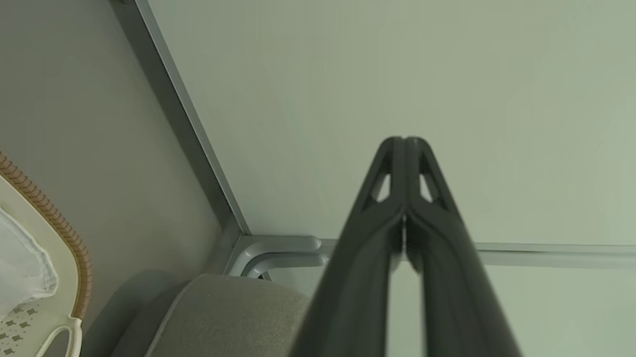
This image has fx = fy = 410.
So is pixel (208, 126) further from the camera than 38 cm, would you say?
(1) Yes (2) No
1
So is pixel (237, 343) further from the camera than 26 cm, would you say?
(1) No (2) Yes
2
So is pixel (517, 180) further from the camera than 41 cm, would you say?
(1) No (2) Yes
2
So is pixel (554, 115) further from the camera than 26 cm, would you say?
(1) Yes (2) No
1
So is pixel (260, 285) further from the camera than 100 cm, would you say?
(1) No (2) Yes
1
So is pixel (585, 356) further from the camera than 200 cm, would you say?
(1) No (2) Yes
1
